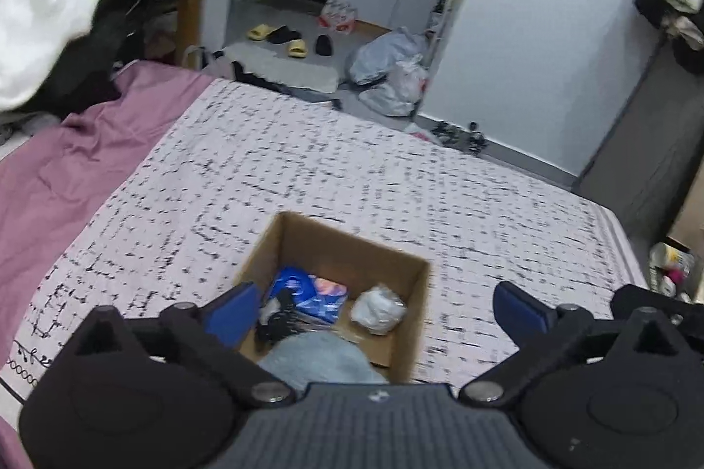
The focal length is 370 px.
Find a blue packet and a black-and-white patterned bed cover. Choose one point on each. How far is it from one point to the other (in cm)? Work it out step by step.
Blue packet: pixel (318, 298), depth: about 35.1 cm
Black-and-white patterned bed cover: pixel (249, 154), depth: about 54.4 cm
Gap across the image: about 21.8 cm
Depth gap = 54.4 - 35.1 = 19.3 cm
Straight-line distance = sqrt(gap across the image^2 + depth gap^2) = sqrt(21.8^2 + 19.3^2) = 29.1 cm
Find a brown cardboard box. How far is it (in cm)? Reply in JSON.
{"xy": [299, 241], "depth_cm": 35.4}
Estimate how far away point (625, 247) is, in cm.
63.3
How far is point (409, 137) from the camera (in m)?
0.706
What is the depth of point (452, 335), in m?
0.400
